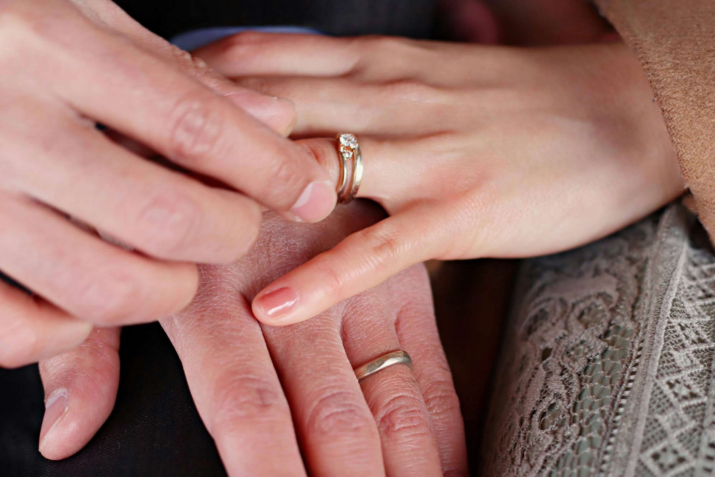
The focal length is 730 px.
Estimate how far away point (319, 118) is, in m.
0.226
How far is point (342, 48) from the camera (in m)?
0.244
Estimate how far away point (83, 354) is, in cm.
20.0
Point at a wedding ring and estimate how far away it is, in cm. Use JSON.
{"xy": [346, 171], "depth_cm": 20.6}
